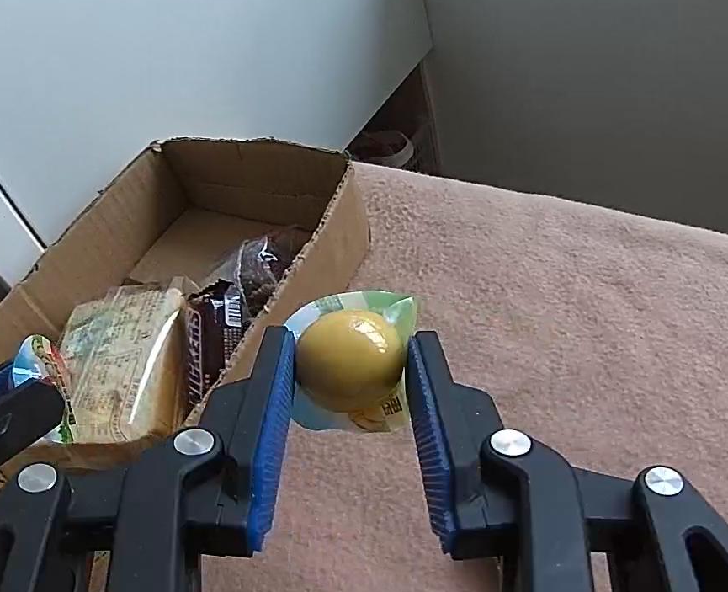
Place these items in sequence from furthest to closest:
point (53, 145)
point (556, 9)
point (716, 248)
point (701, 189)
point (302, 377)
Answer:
1. point (701, 189)
2. point (556, 9)
3. point (53, 145)
4. point (716, 248)
5. point (302, 377)

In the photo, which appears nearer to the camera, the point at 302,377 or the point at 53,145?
the point at 302,377

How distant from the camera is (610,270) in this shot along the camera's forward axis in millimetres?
263

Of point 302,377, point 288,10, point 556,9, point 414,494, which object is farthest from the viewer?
point 556,9

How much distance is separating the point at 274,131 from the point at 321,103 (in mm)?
83

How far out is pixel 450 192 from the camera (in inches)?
12.88

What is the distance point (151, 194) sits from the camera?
1.131 feet

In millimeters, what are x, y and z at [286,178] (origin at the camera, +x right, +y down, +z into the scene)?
(-48, -72, 314)

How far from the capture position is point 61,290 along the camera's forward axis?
0.971 feet

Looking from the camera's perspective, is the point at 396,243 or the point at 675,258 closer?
the point at 675,258

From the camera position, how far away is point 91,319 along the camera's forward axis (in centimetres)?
27.3

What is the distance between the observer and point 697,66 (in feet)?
1.768

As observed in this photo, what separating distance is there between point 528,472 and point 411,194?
27.4 centimetres

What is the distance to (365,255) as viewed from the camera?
31.3 centimetres

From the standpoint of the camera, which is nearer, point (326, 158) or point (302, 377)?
point (302, 377)

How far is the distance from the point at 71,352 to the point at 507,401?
230 millimetres

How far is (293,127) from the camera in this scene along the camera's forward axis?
0.526 m

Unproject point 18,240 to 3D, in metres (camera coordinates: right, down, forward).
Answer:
(-0.236, -0.029, 0.296)

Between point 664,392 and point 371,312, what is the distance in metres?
0.170

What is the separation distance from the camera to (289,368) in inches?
4.63

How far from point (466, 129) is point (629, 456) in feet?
2.385

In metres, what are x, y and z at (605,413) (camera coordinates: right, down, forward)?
(0.110, 0.058, 0.217)

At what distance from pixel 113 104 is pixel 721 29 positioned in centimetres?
69.4
